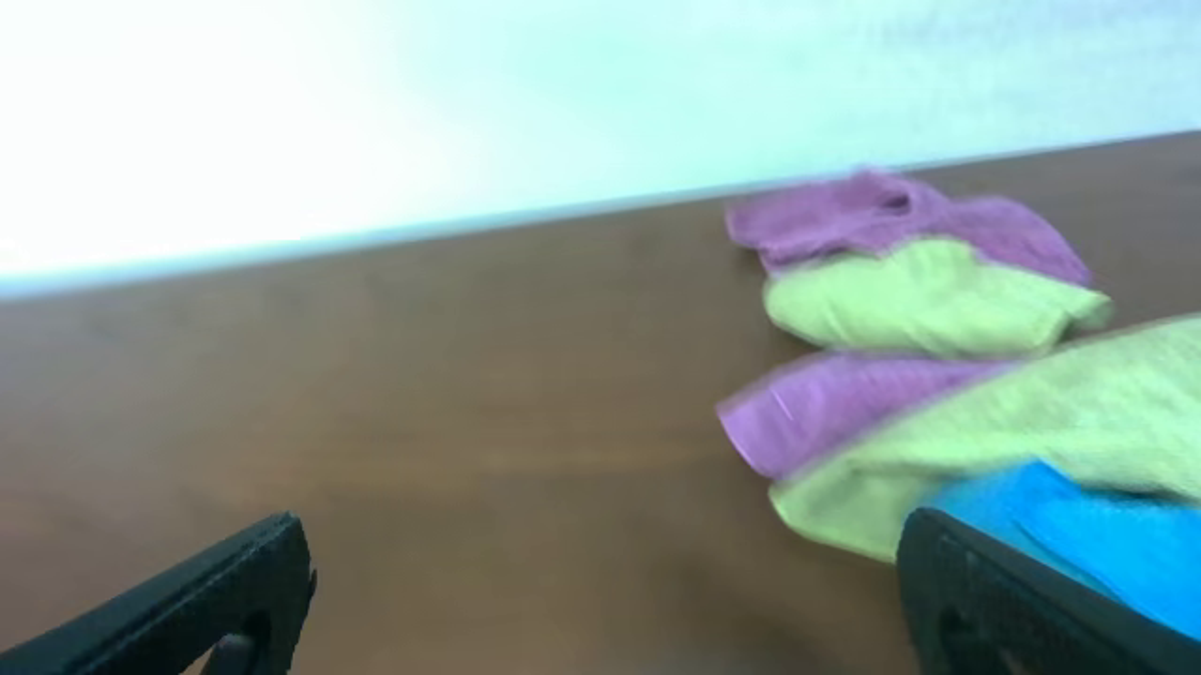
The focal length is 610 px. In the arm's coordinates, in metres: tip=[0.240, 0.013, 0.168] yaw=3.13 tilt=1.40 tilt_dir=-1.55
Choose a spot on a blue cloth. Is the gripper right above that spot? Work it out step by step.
Blue cloth: pixel (1119, 542)
Going straight down, the gripper lands: below the picture
Offset right in the picture ~ 0.157 m
Offset up in the picture ~ 0.070 m
Picture right, in the arm's axes = (cos(yaw), sin(yaw)) = (cos(3.13), sin(3.13)) = (-1.000, 0.012)
Picture up, in the arm's axes = (-sin(yaw), cos(yaw)) = (-0.012, -1.000)
Move = offset right * picture right + offset up * picture up = 0.157 * (-1.000, 0.012) + 0.070 * (-0.012, -1.000) = (-0.158, -0.068) m
New position = tip + move = (0.240, 0.013) + (-0.158, -0.068) = (0.082, -0.055) m
Distance to move = sqrt((-0.158)**2 + (-0.068)**2) = 0.172 m
Lined up (within 0.02 m)? 0.172 >= 0.02, so no
